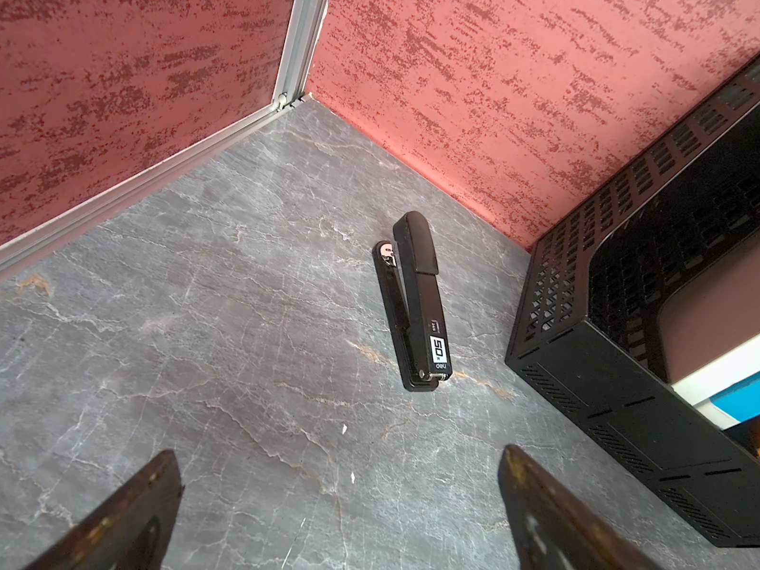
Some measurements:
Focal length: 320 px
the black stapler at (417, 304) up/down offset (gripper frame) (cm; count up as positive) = -5.1
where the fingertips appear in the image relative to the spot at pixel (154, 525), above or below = above
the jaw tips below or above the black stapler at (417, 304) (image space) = below
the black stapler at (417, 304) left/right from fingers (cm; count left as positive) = -6.6
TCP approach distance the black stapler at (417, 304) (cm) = 17.1
